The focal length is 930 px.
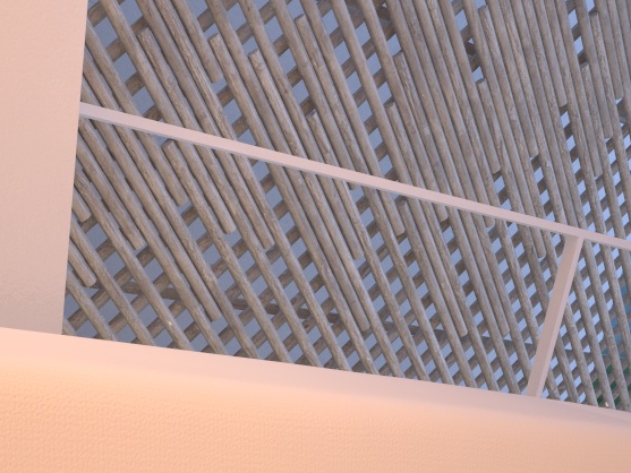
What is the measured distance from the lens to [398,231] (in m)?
3.01

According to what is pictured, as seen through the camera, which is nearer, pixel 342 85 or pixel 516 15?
pixel 342 85

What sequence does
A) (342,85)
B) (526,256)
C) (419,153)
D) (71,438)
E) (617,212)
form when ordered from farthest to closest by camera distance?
(617,212)
(526,256)
(419,153)
(342,85)
(71,438)

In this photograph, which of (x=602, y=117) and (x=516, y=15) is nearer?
(x=516, y=15)

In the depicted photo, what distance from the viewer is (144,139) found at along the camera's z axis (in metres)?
2.50

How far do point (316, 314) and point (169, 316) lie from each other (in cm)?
48

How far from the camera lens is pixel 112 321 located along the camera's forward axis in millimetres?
2529

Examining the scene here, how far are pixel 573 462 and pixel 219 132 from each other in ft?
7.32

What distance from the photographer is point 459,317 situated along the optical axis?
319 cm

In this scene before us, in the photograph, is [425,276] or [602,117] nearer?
[425,276]

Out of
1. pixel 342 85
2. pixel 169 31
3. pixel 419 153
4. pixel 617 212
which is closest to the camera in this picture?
pixel 169 31

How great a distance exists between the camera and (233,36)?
2625 millimetres

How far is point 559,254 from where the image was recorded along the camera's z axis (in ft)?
11.6

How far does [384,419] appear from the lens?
39 centimetres

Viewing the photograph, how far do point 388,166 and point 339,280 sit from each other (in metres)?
1.63

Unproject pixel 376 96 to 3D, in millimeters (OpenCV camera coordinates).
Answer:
(159, -336, 2906)

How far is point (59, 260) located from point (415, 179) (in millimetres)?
2382

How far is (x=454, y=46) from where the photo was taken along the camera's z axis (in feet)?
10.1

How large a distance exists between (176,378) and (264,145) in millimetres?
2362

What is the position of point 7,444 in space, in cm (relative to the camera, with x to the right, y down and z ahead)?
(-10, 6, 30)

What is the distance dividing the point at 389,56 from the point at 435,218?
1.50ft

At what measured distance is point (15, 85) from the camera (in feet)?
2.23

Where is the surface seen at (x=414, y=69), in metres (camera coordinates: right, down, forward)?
(0.26, -0.41, 2.99)
